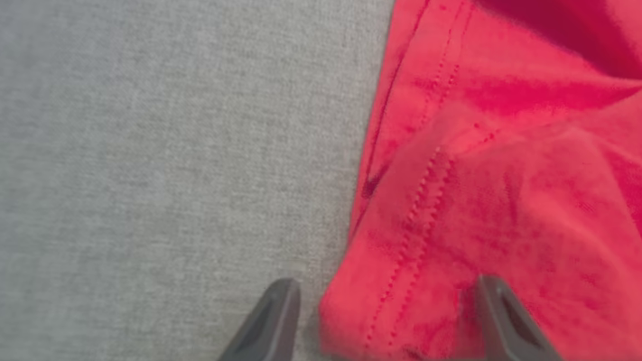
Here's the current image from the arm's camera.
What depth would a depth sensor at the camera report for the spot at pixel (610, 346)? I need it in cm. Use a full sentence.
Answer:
The camera's distance to the spot at pixel (610, 346) comes out to 9.1 cm.
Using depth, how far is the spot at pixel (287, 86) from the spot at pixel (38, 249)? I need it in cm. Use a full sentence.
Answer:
In the real scene, the spot at pixel (287, 86) and the spot at pixel (38, 249) are separated by 8.0 cm, point to point.
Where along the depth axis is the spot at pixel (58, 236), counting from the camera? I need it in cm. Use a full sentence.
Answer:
Seen from the camera, the spot at pixel (58, 236) lies at a depth of 11.2 cm.
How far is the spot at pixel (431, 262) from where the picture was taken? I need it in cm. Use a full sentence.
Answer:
Measured from the camera, the spot at pixel (431, 262) is 10.5 cm away.
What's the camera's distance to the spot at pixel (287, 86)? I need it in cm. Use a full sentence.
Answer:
From where the picture was taken, the spot at pixel (287, 86) is about 14.7 cm away.
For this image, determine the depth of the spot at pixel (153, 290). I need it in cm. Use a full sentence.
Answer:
The spot at pixel (153, 290) has a depth from the camera of 10.7 cm.
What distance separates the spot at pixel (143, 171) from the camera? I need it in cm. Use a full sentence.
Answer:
The distance from the camera to the spot at pixel (143, 171) is 12.4 cm.
